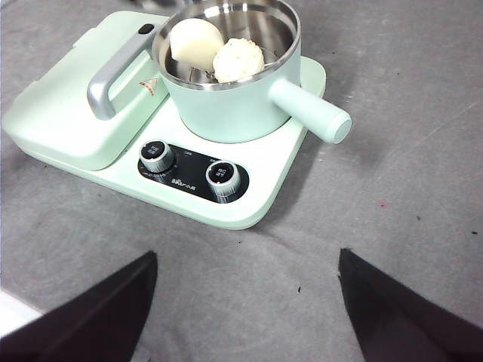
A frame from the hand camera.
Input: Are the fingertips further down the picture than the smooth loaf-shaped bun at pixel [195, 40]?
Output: yes
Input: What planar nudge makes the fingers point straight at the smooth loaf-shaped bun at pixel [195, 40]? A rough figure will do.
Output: left 2 inches, up 3 inches
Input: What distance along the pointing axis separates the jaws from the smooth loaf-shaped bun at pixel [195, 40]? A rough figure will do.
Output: 11 inches
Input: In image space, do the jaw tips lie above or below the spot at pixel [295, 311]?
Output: above
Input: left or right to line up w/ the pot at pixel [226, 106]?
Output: left
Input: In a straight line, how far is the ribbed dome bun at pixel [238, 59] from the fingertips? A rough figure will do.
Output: 11 inches
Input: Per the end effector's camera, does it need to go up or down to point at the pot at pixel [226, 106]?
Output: up
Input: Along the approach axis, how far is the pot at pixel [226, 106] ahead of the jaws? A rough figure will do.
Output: 9 inches
